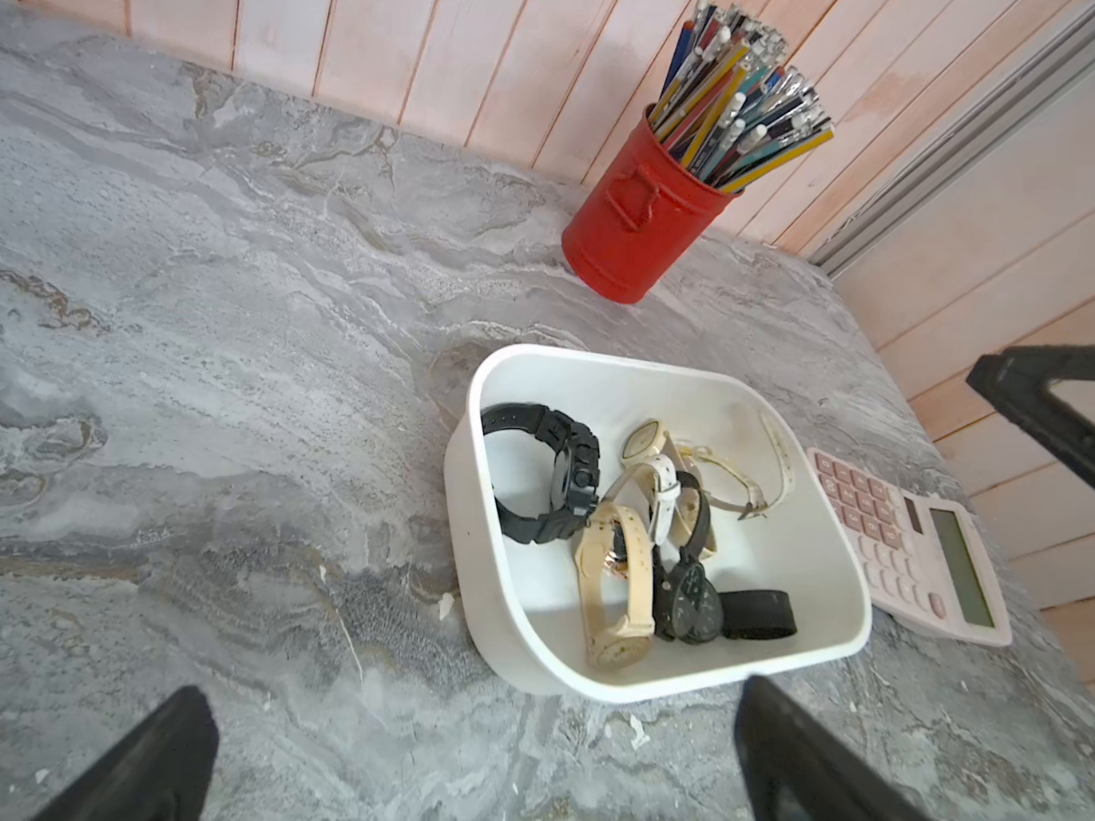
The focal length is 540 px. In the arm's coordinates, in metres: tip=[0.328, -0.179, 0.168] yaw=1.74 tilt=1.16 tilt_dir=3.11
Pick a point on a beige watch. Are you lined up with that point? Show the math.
Beige watch: at (617, 643)
Where the gripper would land if lowered vertically: (309, 777)
Offset right in the picture ≈ 0.129 m
Offset up in the picture ≈ 0.051 m
Picture right, in the arm's axes = (cos(yaw), sin(yaw)) = (cos(1.74), sin(1.74)) = (-0.168, 0.986)
Picture up, in the arm's axes = (-sin(yaw), cos(yaw)) = (-0.986, -0.168)
Move = offset right × picture right + offset up × picture up = 0.129 × (-0.168, 0.986) + 0.051 × (-0.986, -0.168) = (-0.072, 0.119) m
Target = tip + move = (0.328, -0.179) + (-0.072, 0.119) = (0.256, -0.060) m
Distance to move = √((-0.072)² + 0.119²) = 0.139 m
Lined up (within 0.02 m)? 0.139 ≥ 0.02, so no
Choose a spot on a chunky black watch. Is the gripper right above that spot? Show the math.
Chunky black watch: at (575, 477)
Where the gripper would land if lowered vertically: (309, 777)
Offset right in the picture ≈ 0.104 m
Offset up in the picture ≈ 0.119 m
Picture right, in the arm's axes = (cos(yaw), sin(yaw)) = (cos(1.74), sin(1.74)) = (-0.168, 0.986)
Picture up, in the arm's axes = (-sin(yaw), cos(yaw)) = (-0.986, -0.168)
Move = offset right × picture right + offset up × picture up = 0.104 × (-0.168, 0.986) + 0.119 × (-0.986, -0.168) = (-0.135, 0.083) m
Target = tip + move = (0.328, -0.179) + (-0.135, 0.083) = (0.193, -0.096) m
Distance to move = √((-0.135)² + 0.083²) = 0.158 m
Lined up (within 0.02 m)? 0.158 ≥ 0.02, so no
